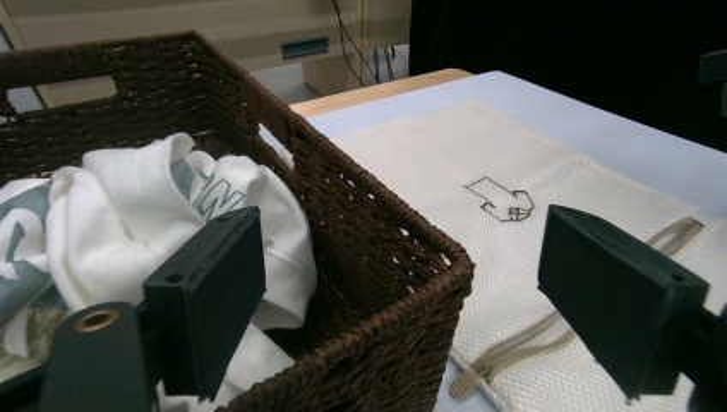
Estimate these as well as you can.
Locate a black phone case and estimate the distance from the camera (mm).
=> can't see any black phone case
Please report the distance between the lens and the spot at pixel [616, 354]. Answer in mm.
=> 72
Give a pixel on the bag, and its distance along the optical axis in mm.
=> [446, 162], 413 mm
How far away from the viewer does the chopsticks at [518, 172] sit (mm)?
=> not in this picture
